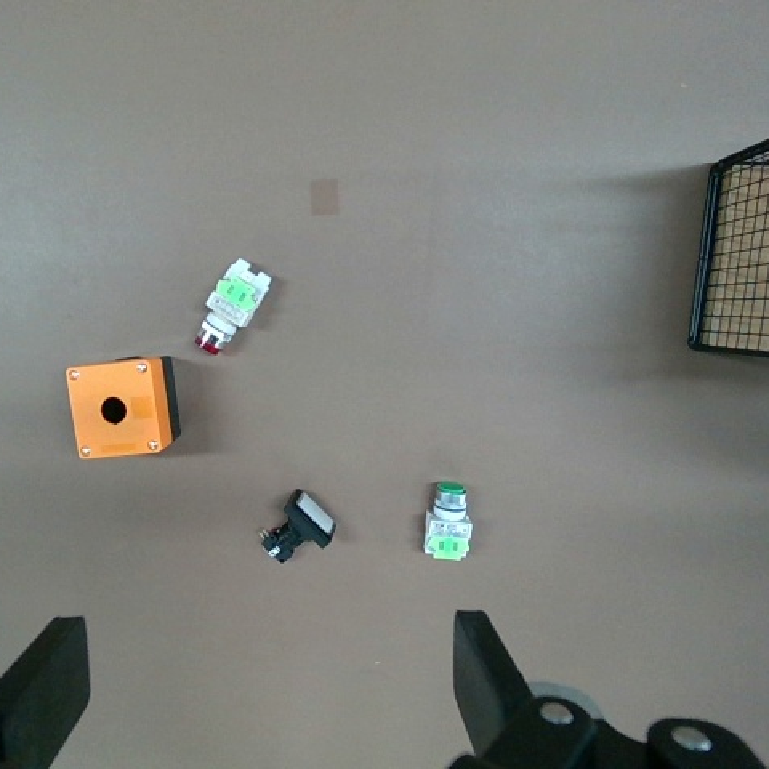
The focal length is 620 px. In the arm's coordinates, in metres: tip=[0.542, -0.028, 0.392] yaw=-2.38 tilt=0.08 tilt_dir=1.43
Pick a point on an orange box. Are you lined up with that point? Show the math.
Orange box: pixel (122, 407)
Where the gripper would land: (332, 397)
Error right in the image ≈ -0.177 m
Error up in the image ≈ 0.000 m
Image right, in the arm's axes = (cos(yaw), sin(yaw)) = (cos(-2.38), sin(-2.38)) = (-0.724, -0.690)
Image up, in the arm's axes = (-sin(yaw), cos(yaw)) = (0.690, -0.724)
Move = error right × image right + error up × image up = -0.177 × (-0.724, -0.690) + 0.000 × (0.690, -0.724) = (0.128, 0.122) m
Target = tip + move = (0.542, -0.028) + (0.128, 0.122) = (0.670, 0.094) m
Length of the move = √(0.128² + 0.122²) = 0.177 m
Lined up (within 0.02 m)? 0.177 ≥ 0.02, so no
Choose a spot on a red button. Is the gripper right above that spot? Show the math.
Red button: pixel (229, 305)
Where the gripper would land: (332, 397)
Error right in the image ≈ -0.085 m
Error up in the image ≈ 0.085 m
Image right, in the arm's axes = (cos(yaw), sin(yaw)) = (cos(-2.38), sin(-2.38)) = (-0.724, -0.690)
Image up, in the arm's axes = (-sin(yaw), cos(yaw)) = (0.690, -0.724)
Move = error right × image right + error up × image up = -0.085 × (-0.724, -0.690) + 0.085 × (0.690, -0.724) = (0.120, -0.003) m
Target = tip + move = (0.542, -0.028) + (0.120, -0.003) = (0.662, -0.031) m
Length of the move = √(0.120² + (-0.003)²) = 0.120 m
Lined up (within 0.02 m)? 0.120 ≥ 0.02, so no
